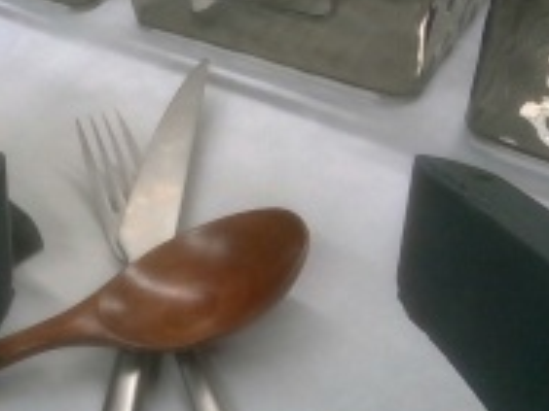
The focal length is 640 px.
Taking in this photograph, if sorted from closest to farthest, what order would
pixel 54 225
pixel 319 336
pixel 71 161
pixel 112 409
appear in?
pixel 112 409, pixel 319 336, pixel 54 225, pixel 71 161

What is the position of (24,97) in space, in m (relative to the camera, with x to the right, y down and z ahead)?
(-0.119, -0.051, 0.287)

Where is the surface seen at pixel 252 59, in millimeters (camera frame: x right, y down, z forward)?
(-10, -67, 292)

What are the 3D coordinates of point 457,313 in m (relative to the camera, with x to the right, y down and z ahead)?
(0.025, 0.015, 0.098)

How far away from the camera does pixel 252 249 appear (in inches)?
7.40

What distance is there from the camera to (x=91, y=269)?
0.220 metres

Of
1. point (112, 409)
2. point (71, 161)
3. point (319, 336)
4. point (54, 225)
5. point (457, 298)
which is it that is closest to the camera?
point (457, 298)

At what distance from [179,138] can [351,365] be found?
0.103 metres

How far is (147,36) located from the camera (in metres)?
0.311

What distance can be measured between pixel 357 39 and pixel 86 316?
0.147m

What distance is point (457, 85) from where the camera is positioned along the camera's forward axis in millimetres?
272

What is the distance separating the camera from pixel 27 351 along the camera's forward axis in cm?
18.1

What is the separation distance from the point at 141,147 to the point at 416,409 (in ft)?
0.466

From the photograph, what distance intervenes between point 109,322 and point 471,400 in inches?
3.97

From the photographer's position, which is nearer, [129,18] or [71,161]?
[71,161]

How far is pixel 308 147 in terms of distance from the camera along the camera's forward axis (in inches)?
10.04

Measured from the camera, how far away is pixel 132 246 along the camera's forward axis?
0.217m

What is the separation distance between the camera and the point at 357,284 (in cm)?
21.4

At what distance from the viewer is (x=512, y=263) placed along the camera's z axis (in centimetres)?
8.7

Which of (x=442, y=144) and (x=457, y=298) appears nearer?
(x=457, y=298)

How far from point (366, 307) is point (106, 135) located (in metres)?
0.131

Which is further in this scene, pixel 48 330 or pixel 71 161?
pixel 71 161

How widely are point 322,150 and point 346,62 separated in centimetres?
3.9
